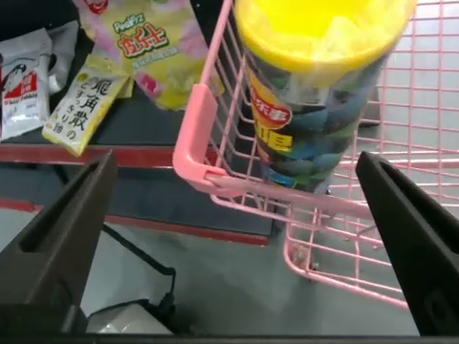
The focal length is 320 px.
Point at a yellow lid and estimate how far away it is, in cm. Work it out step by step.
Pixel: (325, 36)
Edges: (242, 38), (397, 38)
Size in pixels = 397 - 242 = 155 px
Real size ≈ 5.7 cm
Distance from the camera = focal length · real size / size in pixels = 320 · 5.7 / 155 = 11.8 cm
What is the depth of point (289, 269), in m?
0.86
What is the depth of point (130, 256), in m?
1.01
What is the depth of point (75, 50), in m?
0.69
